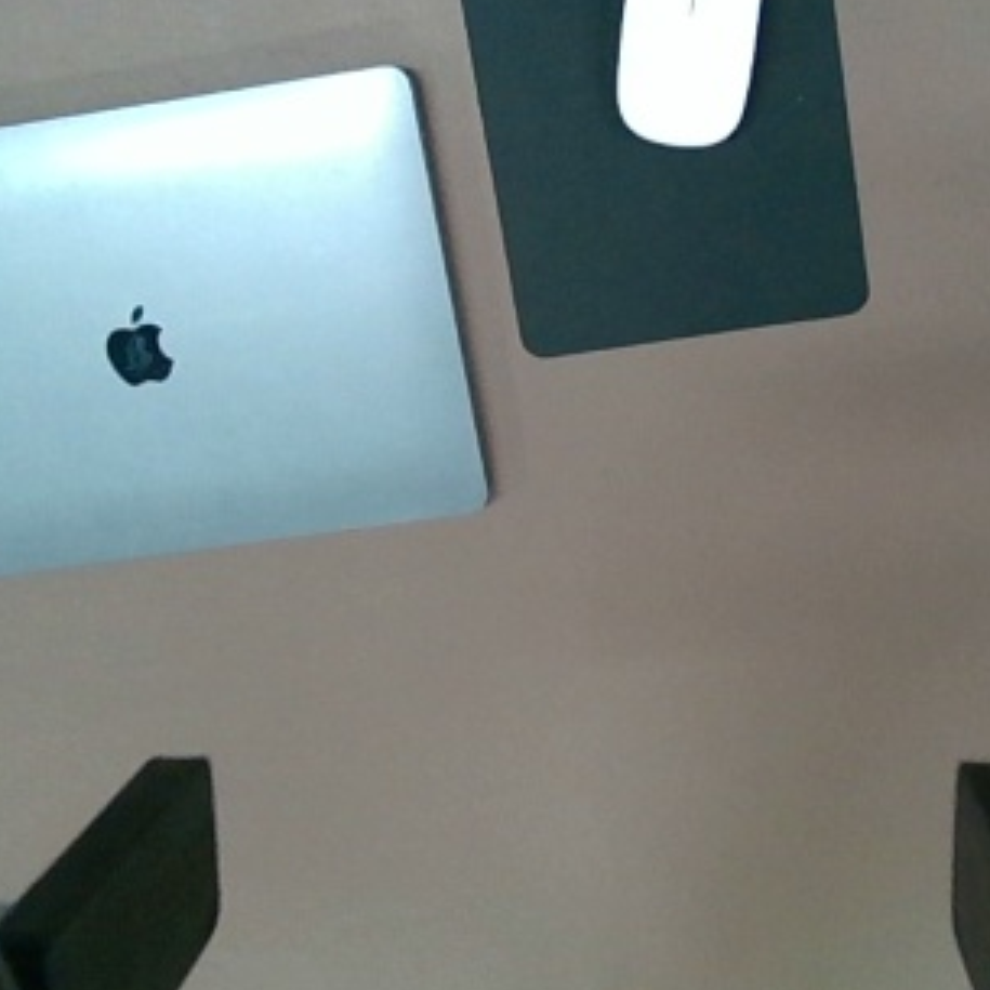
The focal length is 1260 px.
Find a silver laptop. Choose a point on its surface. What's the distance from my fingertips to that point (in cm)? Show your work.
Where the fingertips would meet: pixel (583, 827), depth ≈ 16.4 cm
Silver laptop: pixel (150, 329), depth ≈ 59.0 cm
Ahead = object depth − fingertip depth = 59.0 − 16.4 = 42.6 cm
Right of the fingertips ≈ -23.0 cm
Down from the fingertips ≈ -7.3 cm
Straight-line distance = √(ahead² + right² + down²) = √(42.6² + (-23.0)² + (-7.3)²) = 49.0 cm
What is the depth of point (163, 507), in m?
0.612
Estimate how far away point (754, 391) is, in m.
0.601
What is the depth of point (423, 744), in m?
0.644
